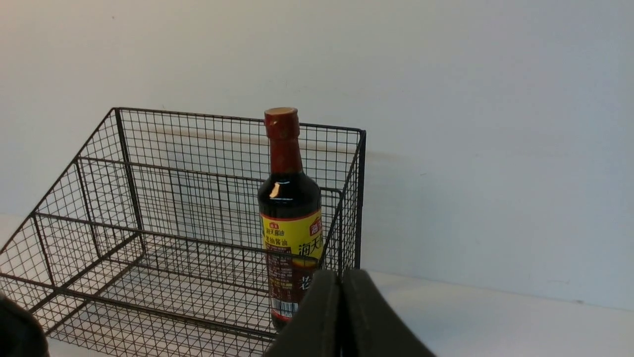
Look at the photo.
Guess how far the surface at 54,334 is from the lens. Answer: 56.2 cm.
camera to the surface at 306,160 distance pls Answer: 63.2 cm.
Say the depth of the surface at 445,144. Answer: 57.2 cm.
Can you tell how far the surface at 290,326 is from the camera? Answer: 8.7 cm.
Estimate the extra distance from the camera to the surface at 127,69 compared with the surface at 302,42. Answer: 9.1 cm.
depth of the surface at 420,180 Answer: 60.2 cm.
